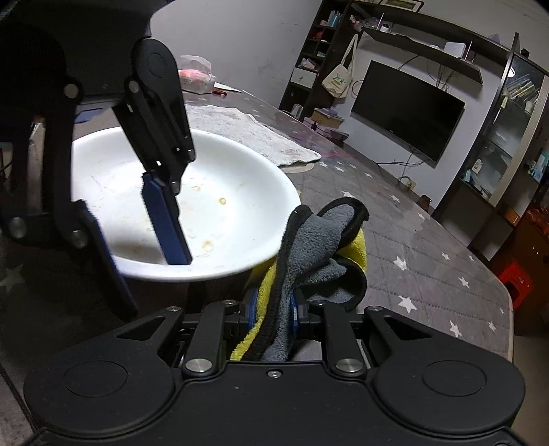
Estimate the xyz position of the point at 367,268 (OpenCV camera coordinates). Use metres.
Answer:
(0.097, 0.043, 0.252)

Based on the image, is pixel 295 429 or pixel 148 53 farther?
pixel 148 53

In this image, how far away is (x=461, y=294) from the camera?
0.277 m

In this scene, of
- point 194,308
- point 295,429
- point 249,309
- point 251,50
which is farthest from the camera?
point 251,50

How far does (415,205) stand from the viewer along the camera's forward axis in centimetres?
50.2

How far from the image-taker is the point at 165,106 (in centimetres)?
12.7

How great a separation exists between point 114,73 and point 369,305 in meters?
0.247

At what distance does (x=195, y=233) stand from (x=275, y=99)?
2782 millimetres

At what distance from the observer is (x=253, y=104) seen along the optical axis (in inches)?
29.55

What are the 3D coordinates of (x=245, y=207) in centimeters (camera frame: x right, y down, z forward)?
(-2.6, -1.8, 23.3)

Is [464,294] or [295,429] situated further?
[464,294]

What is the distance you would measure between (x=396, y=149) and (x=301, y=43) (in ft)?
4.983

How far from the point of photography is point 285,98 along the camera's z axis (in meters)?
2.645

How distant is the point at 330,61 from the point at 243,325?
277.7cm

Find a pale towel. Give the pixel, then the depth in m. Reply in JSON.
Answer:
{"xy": [247, 126], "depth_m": 0.524}

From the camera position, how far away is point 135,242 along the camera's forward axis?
169 mm

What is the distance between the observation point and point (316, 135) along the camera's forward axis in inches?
26.34

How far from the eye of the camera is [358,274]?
0.540 ft
